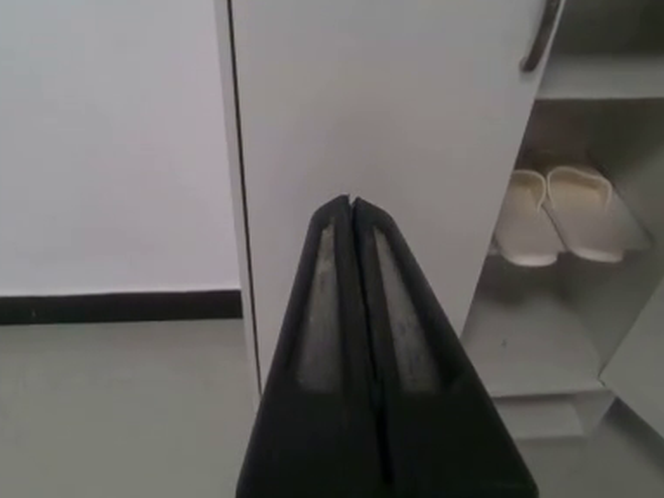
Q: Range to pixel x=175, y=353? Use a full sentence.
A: Pixel x=175, y=353 appears at a camera distance of 37.7 inches.
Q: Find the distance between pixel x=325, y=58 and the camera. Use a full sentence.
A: Pixel x=325, y=58 appears at a camera distance of 16.3 inches.
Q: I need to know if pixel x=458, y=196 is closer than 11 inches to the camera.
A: No
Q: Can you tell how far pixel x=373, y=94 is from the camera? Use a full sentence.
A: From the viewpoint of this photo, pixel x=373, y=94 is 17.4 inches away.
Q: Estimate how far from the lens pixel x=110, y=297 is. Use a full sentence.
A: In this image, the depth of pixel x=110, y=297 is roughly 37.2 inches.
